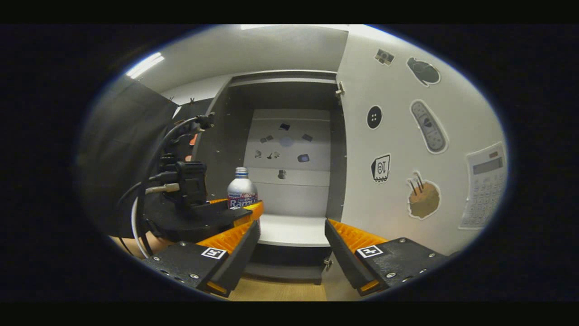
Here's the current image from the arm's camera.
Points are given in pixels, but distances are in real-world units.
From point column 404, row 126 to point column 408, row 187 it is 7.0 centimeters.
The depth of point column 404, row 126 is 10.7 centimeters.
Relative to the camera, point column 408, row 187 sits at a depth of 10.1 centimeters.
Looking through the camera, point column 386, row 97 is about 13.1 centimeters away.
